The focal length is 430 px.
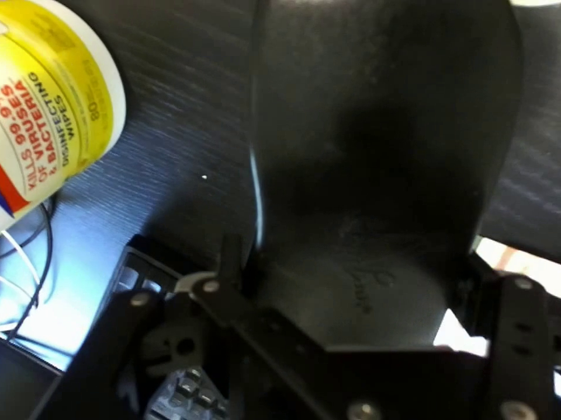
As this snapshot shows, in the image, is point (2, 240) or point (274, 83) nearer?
point (274, 83)

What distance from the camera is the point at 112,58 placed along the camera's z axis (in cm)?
24.9

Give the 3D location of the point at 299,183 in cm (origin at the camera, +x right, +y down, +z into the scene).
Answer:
(0.5, -0.8, 12.6)

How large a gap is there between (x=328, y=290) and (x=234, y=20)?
0.156 meters

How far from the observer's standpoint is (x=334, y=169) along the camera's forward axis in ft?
0.405

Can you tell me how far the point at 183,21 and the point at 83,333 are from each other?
33.0 centimetres

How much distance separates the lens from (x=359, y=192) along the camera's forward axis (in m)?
0.126

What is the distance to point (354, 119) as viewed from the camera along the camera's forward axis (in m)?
0.118

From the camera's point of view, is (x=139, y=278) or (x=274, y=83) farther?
(x=139, y=278)

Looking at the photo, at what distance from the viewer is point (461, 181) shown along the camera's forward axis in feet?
0.422

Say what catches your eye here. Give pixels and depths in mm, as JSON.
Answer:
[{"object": "smooth black elongated spectacle case", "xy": [374, 139], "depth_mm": 121}]

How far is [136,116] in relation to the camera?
26.8 cm

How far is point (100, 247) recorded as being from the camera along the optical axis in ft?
1.131

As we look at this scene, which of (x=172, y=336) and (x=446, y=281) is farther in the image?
(x=446, y=281)

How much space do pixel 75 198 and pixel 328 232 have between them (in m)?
0.255

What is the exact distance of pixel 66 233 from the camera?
0.344m

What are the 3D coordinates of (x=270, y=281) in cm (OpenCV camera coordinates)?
(-0.3, 2.3, 14.0)

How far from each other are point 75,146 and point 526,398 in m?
0.217
